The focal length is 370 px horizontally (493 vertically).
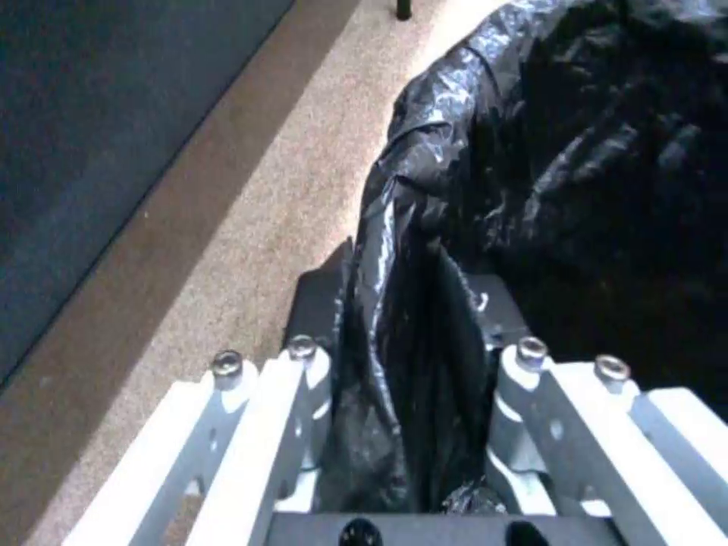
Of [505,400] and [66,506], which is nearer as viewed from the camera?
[505,400]

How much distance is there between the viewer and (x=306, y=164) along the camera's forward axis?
1.554ft

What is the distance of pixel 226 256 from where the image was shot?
416mm

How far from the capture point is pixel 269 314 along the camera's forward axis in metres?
0.377

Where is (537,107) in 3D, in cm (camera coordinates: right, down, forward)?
(7.9, -5.6, 16.6)

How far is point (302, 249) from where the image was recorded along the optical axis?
1.343 ft

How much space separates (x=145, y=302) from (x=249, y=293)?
12.1 centimetres

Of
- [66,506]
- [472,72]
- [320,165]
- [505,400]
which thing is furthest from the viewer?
[320,165]

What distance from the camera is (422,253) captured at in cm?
12.4

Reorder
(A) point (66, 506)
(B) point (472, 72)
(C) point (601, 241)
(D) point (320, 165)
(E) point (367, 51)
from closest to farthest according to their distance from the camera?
(B) point (472, 72), (C) point (601, 241), (A) point (66, 506), (D) point (320, 165), (E) point (367, 51)

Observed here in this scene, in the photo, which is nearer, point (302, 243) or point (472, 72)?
point (472, 72)

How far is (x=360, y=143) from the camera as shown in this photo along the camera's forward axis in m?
0.475

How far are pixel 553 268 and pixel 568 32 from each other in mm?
83

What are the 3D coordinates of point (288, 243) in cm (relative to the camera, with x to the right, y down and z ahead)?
(-8.3, -2.5, 41.5)

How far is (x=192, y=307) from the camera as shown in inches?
15.29

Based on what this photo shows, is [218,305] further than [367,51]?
No

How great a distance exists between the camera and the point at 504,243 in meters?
0.178

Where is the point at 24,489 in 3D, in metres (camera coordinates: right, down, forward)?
(-0.325, 0.156, 0.355)

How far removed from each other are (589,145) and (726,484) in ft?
0.447

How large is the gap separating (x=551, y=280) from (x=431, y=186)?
0.103 m

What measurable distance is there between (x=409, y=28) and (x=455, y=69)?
1.563ft

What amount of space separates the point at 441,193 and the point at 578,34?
9.4 cm

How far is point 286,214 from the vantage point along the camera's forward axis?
17.16 inches
